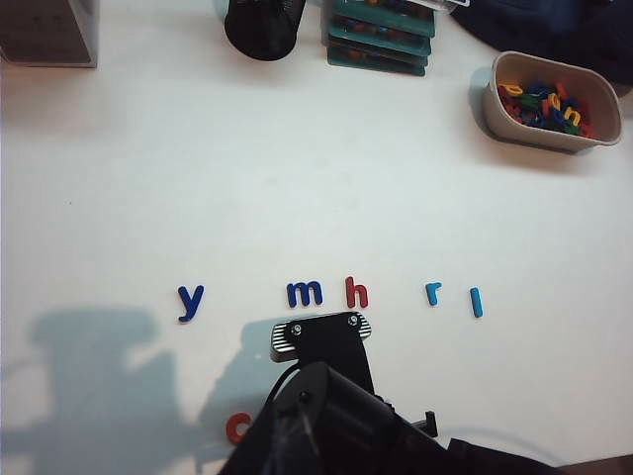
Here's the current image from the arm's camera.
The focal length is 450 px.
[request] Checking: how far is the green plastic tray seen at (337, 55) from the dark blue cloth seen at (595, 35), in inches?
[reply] 12.9
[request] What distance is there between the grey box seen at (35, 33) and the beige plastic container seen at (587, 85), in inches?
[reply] 25.3
